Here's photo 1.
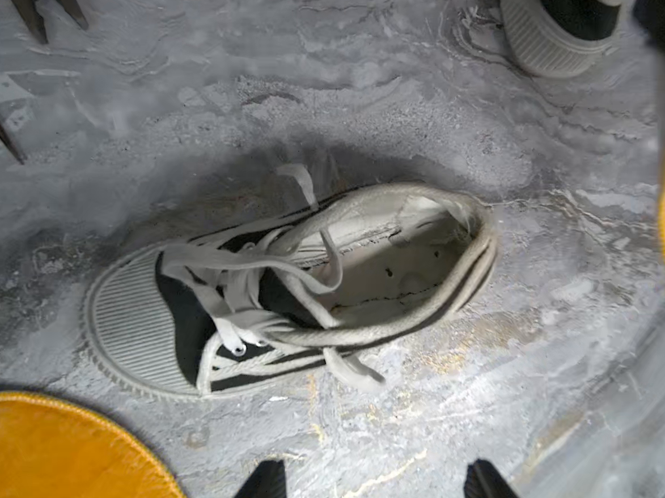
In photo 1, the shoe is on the left.
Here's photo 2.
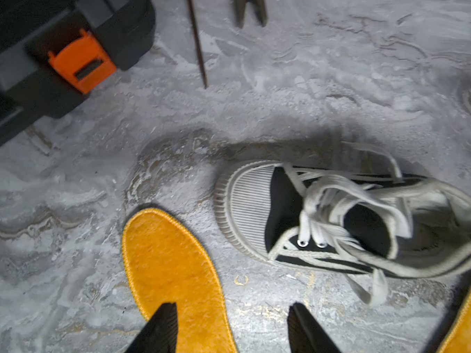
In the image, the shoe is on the right.
